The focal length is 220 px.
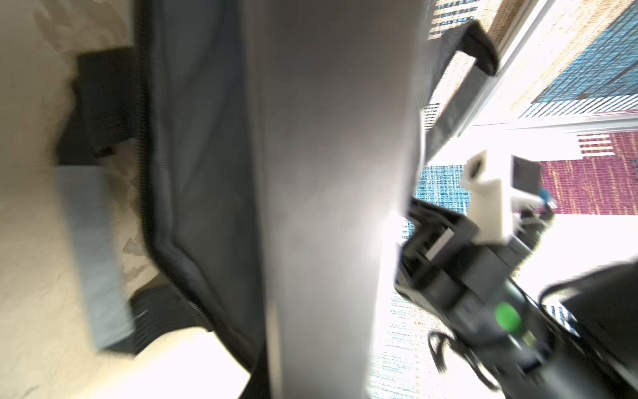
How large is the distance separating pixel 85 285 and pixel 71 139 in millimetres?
77

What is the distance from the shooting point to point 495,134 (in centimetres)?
58.9

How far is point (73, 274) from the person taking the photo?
12.2cm

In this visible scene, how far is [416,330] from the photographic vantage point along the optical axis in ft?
1.945

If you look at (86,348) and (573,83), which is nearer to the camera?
(86,348)

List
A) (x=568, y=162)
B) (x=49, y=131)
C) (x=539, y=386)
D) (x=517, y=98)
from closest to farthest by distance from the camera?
(x=49, y=131), (x=539, y=386), (x=517, y=98), (x=568, y=162)

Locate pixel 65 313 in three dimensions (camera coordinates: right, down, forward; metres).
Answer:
(-0.132, 0.060, 0.119)

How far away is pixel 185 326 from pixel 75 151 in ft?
0.479

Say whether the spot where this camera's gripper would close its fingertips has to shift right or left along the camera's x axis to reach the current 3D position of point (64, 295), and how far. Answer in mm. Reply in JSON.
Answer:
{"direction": "left", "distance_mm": 132}

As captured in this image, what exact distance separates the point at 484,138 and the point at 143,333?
772 millimetres

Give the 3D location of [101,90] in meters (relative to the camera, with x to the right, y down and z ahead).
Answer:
(-0.123, -0.057, 0.131)

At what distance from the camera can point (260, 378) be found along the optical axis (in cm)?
6.3

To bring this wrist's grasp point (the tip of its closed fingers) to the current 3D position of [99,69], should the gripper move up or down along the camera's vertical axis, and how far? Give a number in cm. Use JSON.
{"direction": "up", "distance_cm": 11.9}

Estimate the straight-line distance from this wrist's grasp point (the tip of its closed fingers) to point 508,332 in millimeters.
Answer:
141

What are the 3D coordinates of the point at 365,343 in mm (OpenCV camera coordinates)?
(13, 33, 52)

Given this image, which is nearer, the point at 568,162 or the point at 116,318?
the point at 116,318

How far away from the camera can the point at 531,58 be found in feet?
1.256

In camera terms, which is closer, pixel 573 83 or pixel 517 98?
pixel 573 83

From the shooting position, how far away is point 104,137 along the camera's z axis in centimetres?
13.2

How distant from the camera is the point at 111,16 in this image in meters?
0.140

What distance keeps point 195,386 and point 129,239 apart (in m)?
0.143

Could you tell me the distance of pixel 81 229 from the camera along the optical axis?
4.95 inches

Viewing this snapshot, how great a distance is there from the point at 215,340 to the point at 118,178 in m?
0.169

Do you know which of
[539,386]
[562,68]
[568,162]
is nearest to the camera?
[539,386]

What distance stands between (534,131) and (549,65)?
0.216 m

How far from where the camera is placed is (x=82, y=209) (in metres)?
0.126

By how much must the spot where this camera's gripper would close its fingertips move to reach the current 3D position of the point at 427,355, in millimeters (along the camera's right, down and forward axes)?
(301, 339, 480)
